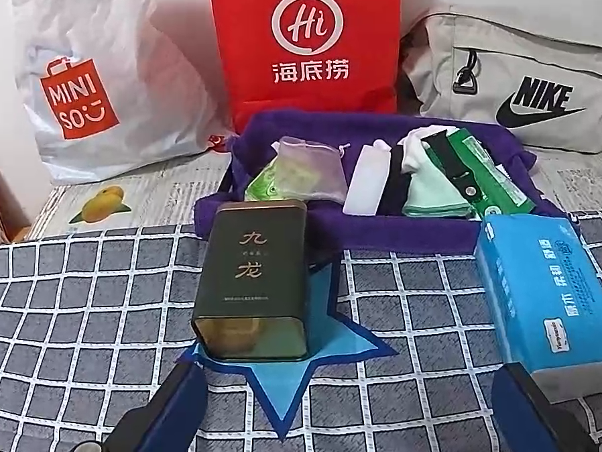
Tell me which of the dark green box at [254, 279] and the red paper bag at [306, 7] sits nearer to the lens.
The dark green box is the nearer one.
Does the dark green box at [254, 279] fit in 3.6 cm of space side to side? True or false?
False
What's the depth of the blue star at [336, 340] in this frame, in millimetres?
Approximately 324 mm.
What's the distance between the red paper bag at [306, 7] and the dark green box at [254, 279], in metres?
I'd say 0.339 m.
